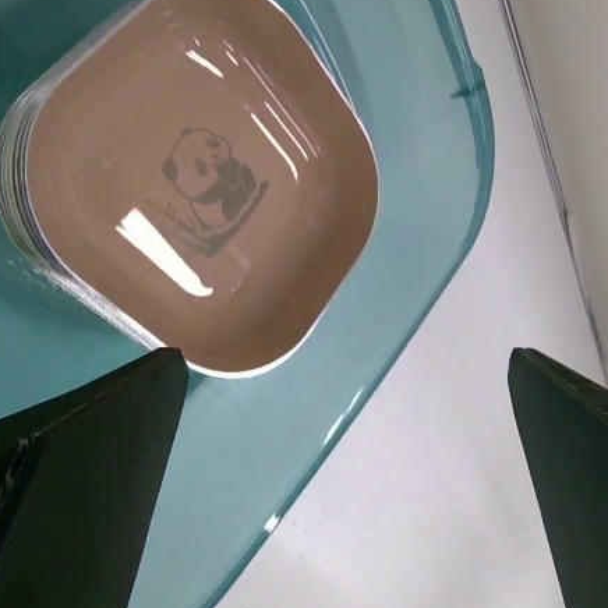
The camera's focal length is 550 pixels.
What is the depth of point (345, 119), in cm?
27.9
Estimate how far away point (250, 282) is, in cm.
28.2
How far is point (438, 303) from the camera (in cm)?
46.2
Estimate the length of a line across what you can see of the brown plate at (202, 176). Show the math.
Actual size ≈ 14.5 cm
Edge pixels: (76, 64), (347, 271)
Size in the image = √((347 − 76)² + (271 − 64)²) = 341 px
